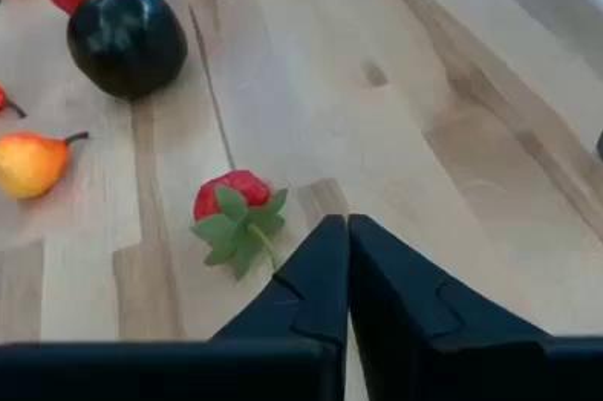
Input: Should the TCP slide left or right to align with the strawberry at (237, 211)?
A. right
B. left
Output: B.
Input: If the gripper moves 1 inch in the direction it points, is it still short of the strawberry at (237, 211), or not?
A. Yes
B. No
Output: A.
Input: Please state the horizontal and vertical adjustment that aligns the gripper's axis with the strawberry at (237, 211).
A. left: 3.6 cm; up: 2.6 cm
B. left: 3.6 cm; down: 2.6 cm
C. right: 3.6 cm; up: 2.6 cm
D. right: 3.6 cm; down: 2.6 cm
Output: B.
